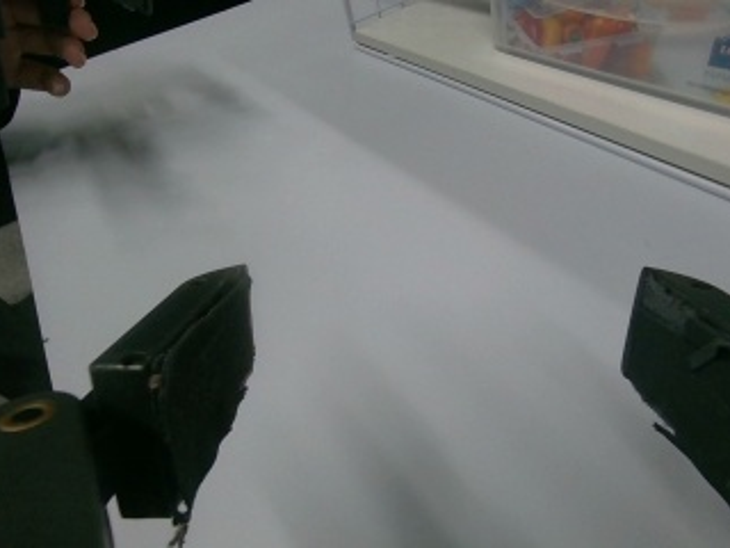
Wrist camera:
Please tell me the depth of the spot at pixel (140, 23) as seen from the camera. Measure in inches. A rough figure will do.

About 23 inches.

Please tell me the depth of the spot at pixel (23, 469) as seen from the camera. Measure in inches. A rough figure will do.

About 2 inches.

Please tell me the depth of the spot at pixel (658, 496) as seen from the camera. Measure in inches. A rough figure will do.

About 5 inches.

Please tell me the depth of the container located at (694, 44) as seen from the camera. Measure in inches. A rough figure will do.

About 9 inches.

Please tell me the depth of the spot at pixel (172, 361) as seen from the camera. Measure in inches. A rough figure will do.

About 3 inches.

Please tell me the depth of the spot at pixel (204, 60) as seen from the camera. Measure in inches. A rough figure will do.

About 18 inches.

